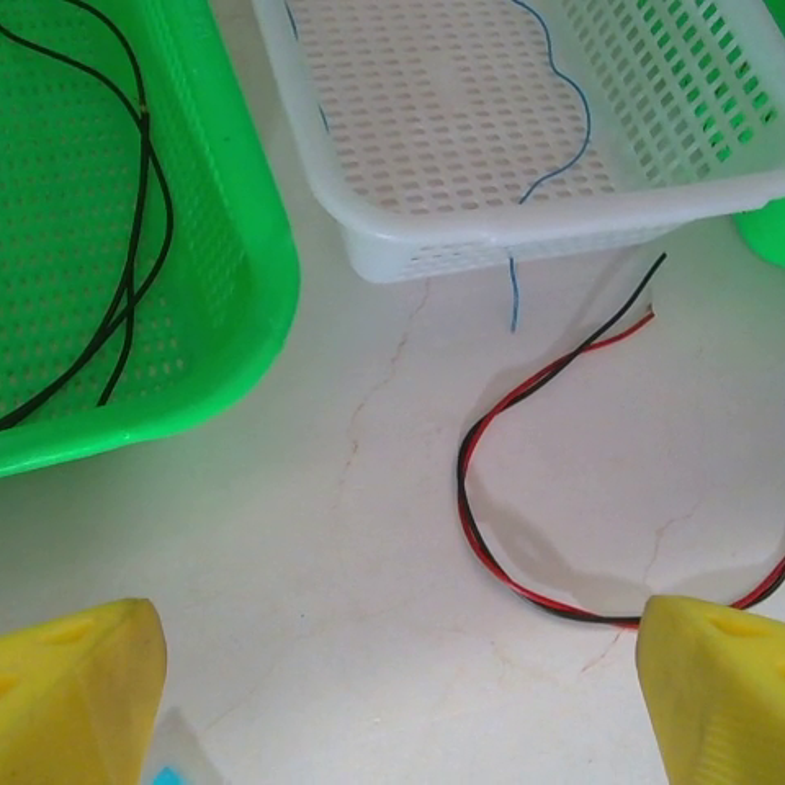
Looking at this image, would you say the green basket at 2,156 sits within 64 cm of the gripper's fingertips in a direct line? yes
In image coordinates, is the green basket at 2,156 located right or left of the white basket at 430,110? left
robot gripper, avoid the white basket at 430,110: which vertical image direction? down
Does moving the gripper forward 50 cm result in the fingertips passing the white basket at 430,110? yes
